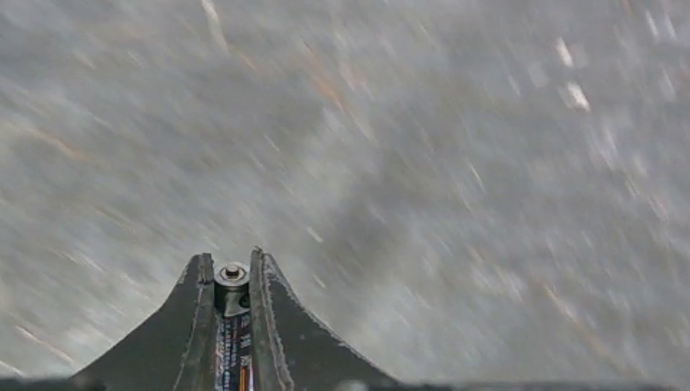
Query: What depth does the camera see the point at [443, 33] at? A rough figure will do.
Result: 37cm
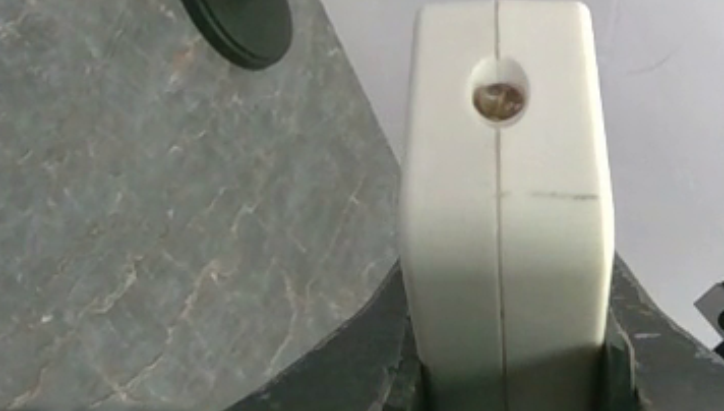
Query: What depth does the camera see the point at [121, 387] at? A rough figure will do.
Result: 46cm
